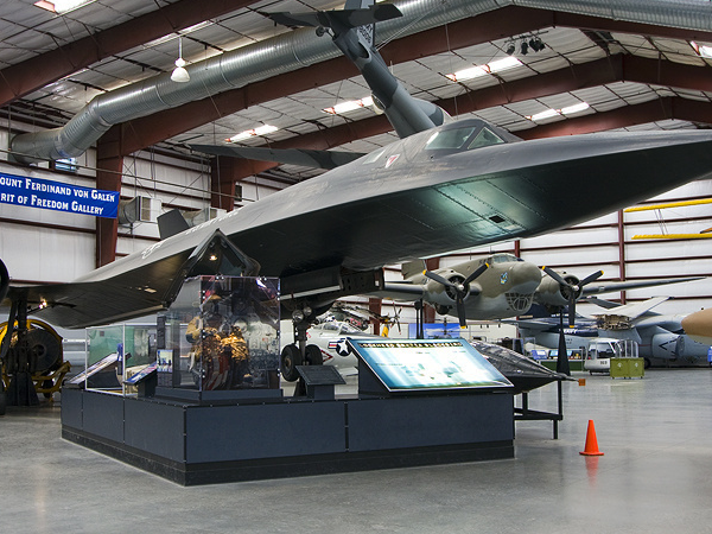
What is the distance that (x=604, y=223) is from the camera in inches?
1619

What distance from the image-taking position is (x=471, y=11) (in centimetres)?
1783

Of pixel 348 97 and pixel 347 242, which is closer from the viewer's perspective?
pixel 347 242

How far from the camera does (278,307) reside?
6980mm

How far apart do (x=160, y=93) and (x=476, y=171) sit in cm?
1617

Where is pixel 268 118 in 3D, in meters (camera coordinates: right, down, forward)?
(-3.30, -5.63, 28.31)

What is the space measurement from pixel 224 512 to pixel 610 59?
24.0 metres

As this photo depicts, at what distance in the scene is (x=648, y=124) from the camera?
32.9 metres

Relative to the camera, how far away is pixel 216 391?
20.7ft

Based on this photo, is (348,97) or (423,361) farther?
(348,97)

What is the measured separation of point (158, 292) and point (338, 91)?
15.3 m

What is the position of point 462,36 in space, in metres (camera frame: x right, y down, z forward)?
(2.97, -6.46, 21.01)

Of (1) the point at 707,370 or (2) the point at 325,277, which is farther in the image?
(1) the point at 707,370

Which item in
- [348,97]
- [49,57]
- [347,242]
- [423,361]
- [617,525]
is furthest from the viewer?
[348,97]

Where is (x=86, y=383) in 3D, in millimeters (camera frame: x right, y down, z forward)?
(-3144, 1363, 8651)

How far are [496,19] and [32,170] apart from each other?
16.9m

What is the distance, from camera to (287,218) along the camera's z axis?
8.76 metres

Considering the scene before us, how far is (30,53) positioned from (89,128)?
2619mm

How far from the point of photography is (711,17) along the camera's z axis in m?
14.9

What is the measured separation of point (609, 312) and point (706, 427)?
79.1ft

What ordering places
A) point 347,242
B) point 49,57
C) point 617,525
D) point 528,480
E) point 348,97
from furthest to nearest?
1. point 348,97
2. point 49,57
3. point 347,242
4. point 528,480
5. point 617,525

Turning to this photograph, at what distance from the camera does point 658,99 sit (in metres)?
30.4

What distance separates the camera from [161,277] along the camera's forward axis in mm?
11391
